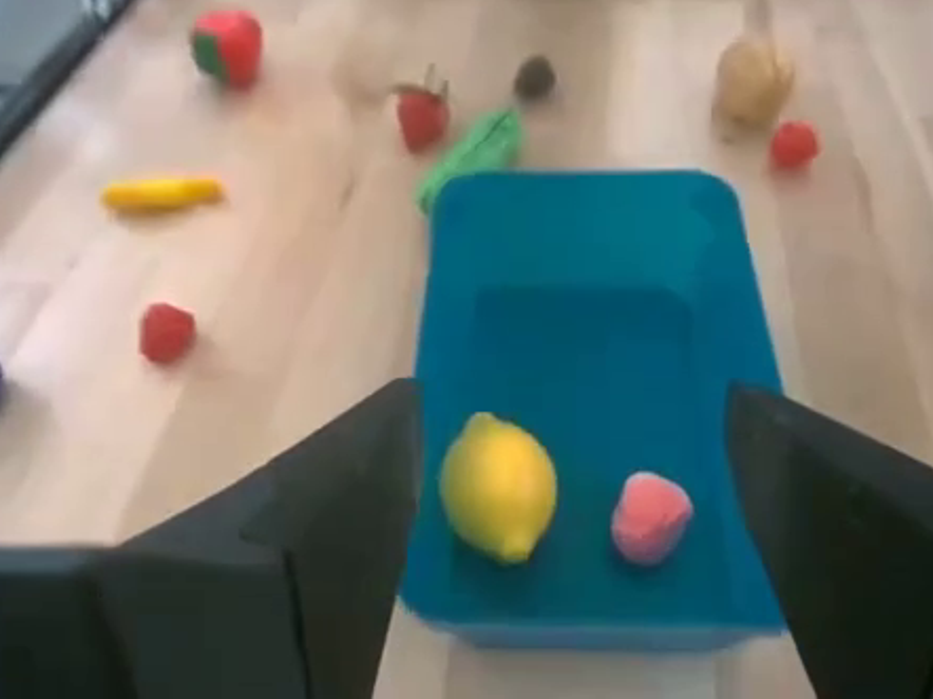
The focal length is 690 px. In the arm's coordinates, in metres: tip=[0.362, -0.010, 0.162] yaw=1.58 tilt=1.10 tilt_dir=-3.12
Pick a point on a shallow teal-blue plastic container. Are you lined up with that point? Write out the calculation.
Shallow teal-blue plastic container: at (596, 326)
Going straight down, the gripper lands: below the picture
Offset right in the picture ≈ 0.028 m
Offset up in the picture ≈ 0.162 m
Picture right, in the arm's axes = (cos(yaw), sin(yaw)) = (cos(1.58), sin(1.58)) = (-0.009, 1.000)
Picture up, in the arm's axes = (-sin(yaw), cos(yaw)) = (-1.000, -0.009)
Move = offset right * picture right + offset up * picture up = 0.028 * (-0.009, 1.000) + 0.162 * (-1.000, -0.009) = (-0.162, 0.027) m
New position = tip + move = (0.362, -0.010) + (-0.162, 0.027) = (0.200, 0.017) m
Length of the move = sqrt((-0.162)^2 + 0.027^2) = 0.164 m
Lined up (within 0.02 m)? 0.164 >= 0.02, so no
